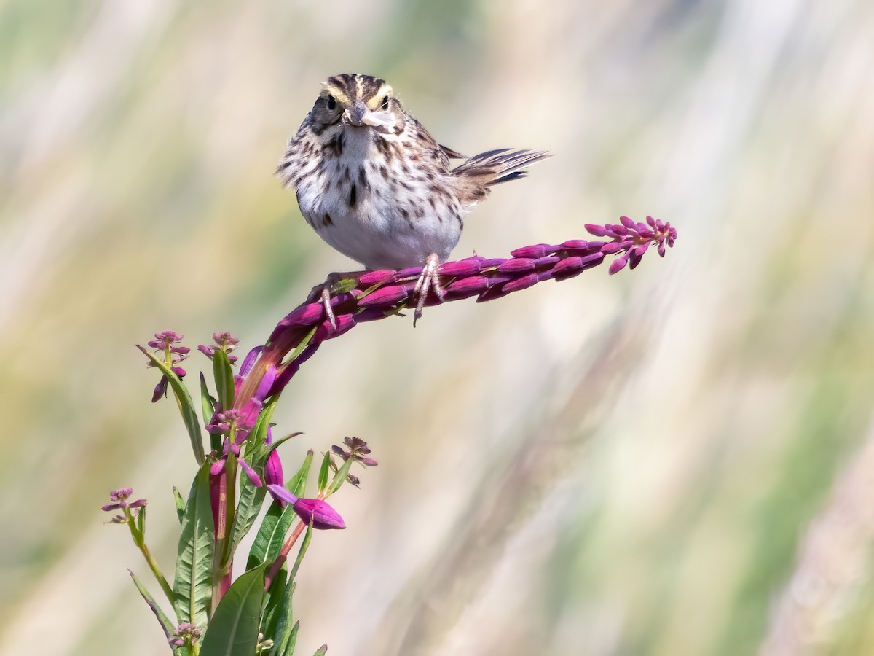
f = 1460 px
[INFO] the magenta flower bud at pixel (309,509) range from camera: 18 in.
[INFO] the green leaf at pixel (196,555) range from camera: 18 in.
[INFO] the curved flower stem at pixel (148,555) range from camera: 18 in.
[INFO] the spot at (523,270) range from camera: 18 in.
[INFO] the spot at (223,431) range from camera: 18 in.
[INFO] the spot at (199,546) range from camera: 18 in.
